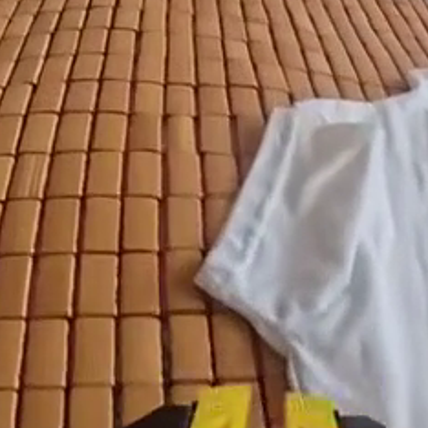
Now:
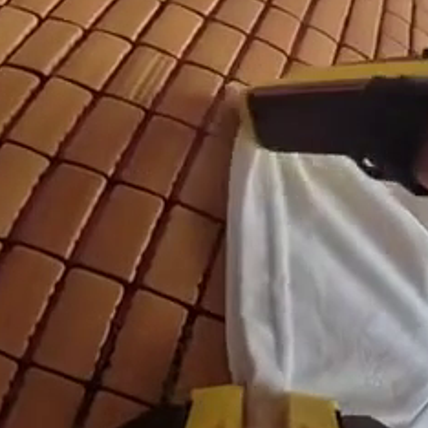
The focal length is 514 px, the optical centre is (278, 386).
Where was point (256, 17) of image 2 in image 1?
[95, 95]
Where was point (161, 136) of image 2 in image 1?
[59, 211]
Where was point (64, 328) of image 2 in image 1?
[40, 358]
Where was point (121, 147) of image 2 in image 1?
[34, 230]
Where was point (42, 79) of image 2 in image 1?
out of view
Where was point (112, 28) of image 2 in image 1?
out of view
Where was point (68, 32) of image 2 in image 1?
out of view
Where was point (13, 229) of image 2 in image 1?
out of view
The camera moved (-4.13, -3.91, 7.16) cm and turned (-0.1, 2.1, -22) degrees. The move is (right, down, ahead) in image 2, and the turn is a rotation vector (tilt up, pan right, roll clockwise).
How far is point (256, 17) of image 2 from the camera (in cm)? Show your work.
Match in image 1: (95, 95)
Lens distortion: too large to triangulate
Depth ≈ 23.9 cm
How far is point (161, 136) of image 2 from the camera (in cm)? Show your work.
Match in image 1: (59, 211)
Lens distortion: too large to triangulate
Depth ≈ 19.4 cm
